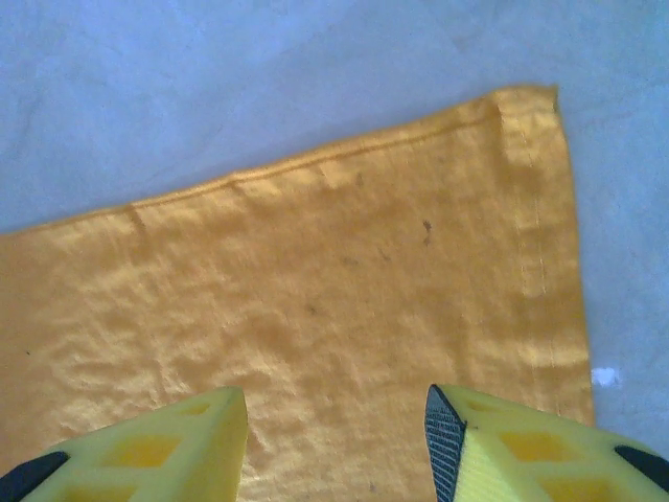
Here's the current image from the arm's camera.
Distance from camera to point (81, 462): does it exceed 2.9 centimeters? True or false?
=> true
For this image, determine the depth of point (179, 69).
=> about 18.2 centimeters
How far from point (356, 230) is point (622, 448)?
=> about 12.9 centimeters
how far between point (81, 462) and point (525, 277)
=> about 15.9 centimeters
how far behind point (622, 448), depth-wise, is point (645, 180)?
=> about 8.5 centimeters
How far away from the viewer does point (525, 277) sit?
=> about 16.7 centimeters
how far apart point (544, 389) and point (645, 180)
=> about 9.3 centimeters
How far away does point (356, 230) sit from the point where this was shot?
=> about 18.0 centimeters
